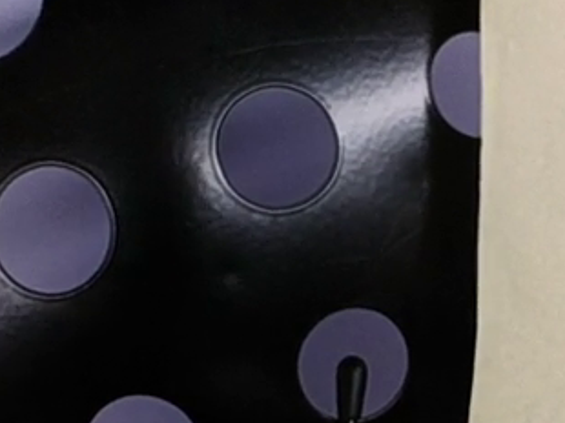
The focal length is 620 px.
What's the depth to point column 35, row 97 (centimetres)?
10.4 centimetres

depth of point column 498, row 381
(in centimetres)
11.6 centimetres

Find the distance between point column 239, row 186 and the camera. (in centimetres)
11.1 centimetres

